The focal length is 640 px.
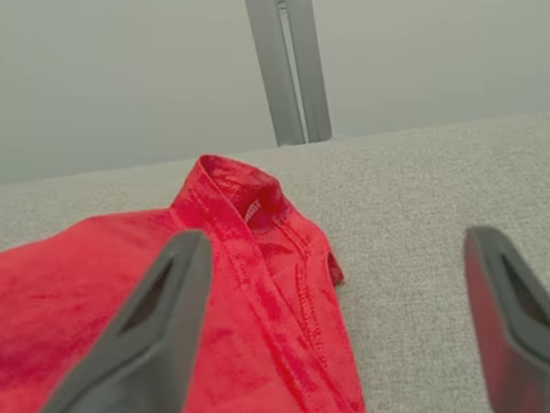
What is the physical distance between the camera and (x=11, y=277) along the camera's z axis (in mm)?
274

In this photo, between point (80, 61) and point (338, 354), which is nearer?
point (338, 354)

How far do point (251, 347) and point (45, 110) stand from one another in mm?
661

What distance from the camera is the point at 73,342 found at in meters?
0.266

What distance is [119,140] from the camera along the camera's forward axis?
2.778 ft

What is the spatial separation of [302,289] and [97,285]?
0.296 ft

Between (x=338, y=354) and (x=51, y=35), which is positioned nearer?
(x=338, y=354)

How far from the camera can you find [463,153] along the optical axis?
0.435m

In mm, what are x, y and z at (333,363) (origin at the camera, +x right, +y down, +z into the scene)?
(25, 65, 266)

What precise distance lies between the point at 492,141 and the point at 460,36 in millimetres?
336

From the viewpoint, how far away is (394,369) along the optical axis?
0.887ft

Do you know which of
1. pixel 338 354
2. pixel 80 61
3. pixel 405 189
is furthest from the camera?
pixel 80 61

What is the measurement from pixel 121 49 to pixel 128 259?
1.837ft

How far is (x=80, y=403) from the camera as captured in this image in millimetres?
76

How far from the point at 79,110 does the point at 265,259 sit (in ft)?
1.840

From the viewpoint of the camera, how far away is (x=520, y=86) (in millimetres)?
761

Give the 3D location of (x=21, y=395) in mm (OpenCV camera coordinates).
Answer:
(-100, 75, 259)

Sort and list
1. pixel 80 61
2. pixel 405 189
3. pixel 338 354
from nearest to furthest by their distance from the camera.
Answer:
pixel 338 354 → pixel 405 189 → pixel 80 61

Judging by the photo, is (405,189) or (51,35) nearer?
(405,189)

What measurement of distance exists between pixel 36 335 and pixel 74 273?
0.094ft

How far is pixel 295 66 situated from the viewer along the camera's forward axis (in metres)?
0.780

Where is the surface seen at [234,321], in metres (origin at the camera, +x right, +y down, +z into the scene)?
(-0.016, 0.049, 0.274)

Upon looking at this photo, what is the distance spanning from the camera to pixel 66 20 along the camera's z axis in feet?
2.539
